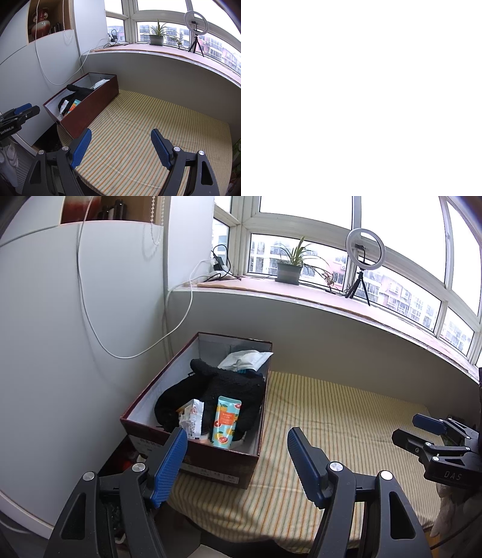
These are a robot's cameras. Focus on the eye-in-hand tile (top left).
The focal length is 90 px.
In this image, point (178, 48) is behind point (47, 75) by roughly 28 cm.
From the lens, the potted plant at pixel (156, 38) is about 70 cm away.
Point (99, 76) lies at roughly 46 cm from the camera.
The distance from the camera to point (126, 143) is 26 cm.
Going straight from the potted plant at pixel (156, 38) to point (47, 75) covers 96 cm.
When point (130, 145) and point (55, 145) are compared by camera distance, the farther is point (55, 145).
